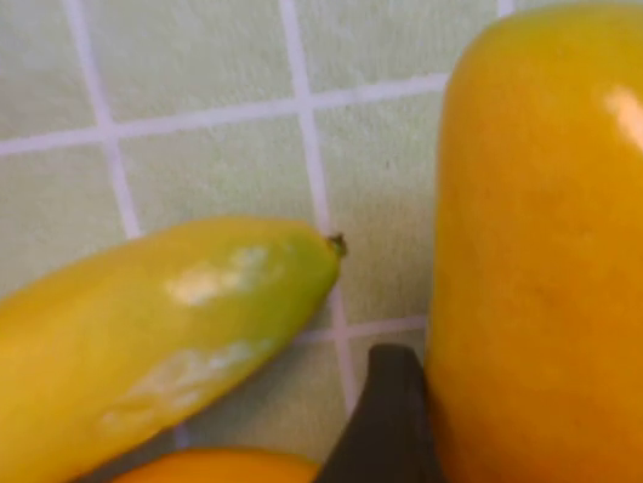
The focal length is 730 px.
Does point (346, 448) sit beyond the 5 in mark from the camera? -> No
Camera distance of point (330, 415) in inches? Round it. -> Approx. 7 in
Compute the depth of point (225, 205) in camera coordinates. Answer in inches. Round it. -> Approx. 6 in
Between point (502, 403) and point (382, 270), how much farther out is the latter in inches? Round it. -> Approx. 3 in
